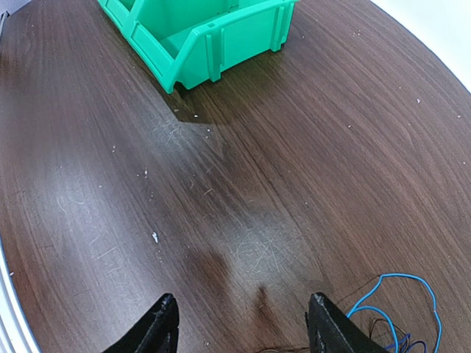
Which way should you move, and how far in each direction, so you point directly at the green bin at (188,40)?
A. 4.6 cm right, 11.6 cm up
B. 4.6 cm left, 11.6 cm down
C. 4.6 cm right, 11.6 cm down
D. 4.6 cm left, 11.6 cm up
D
Would the green bin at (188,40) remain out ahead of the end effector after it moves 40 cm forward?
A. Yes
B. No
B
